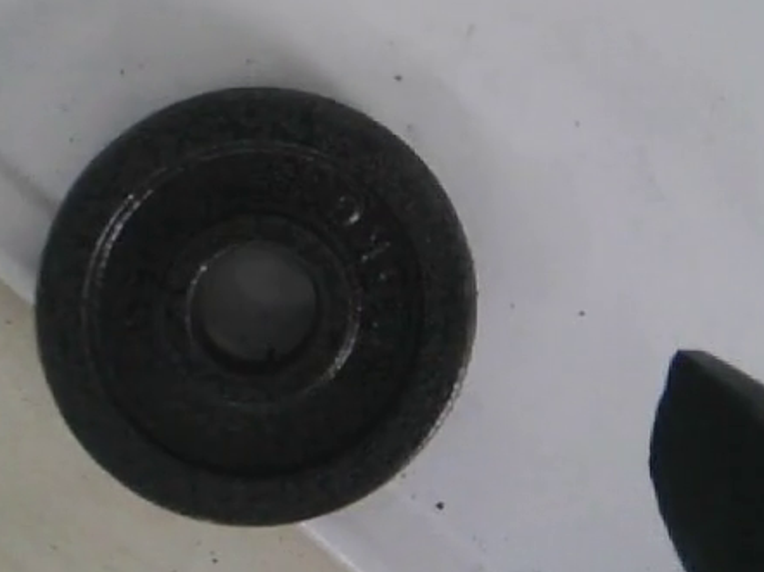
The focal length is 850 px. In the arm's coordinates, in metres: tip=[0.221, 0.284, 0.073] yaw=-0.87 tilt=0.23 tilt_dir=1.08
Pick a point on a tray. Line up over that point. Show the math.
Tray: pixel (592, 28)
Going straight down, the gripper lands at: (328, 292)
Gap right in the image ≈ 0.056 m
Gap up in the image ≈ 0.057 m
Image right, in the arm's axes = (cos(yaw), sin(yaw)) = (cos(-0.87), sin(-0.87)) = (0.645, -0.764)
Image up, in the arm's axes = (-sin(yaw), cos(yaw)) = (0.764, 0.645)
Move = gap right × image right + gap up × image up = 0.056 × (0.645, -0.764) + 0.057 × (0.764, 0.645) = (0.080, -0.006) m
Target = tip + move = (0.221, 0.284) + (0.080, -0.006) = (0.301, 0.278) m
Length of the move = √(0.080² + (-0.006)²) = 0.080 m
Lined up before moving (within 0.02 m)? 0.080 ≥ 0.02, so no
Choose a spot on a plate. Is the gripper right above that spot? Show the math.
Plate: pixel (254, 305)
Going straight down, the gripper lands at: (328, 292)
Gap right in the image ≈ -0.017 m
Gap up in the image ≈ -0.006 m
Image right, in the arm's axes = (cos(yaw), sin(yaw)) = (cos(-0.87), sin(-0.87)) = (0.645, -0.764)
Image up, in the arm's axes = (-sin(yaw), cos(yaw)) = (0.764, 0.645)
Move = gap right × image right + gap up × image up = -0.017 × (0.645, -0.764) + (-0.006) × (0.764, 0.645) = (-0.016, 0.009) m
Target = tip + move = (0.221, 0.284) + (-0.016, 0.009) = (0.205, 0.293) m
Length of the move = √((-0.016)² + 0.009²) = 0.018 m
Lined up (within 0.02 m)? 0.018 < 0.02, so yes
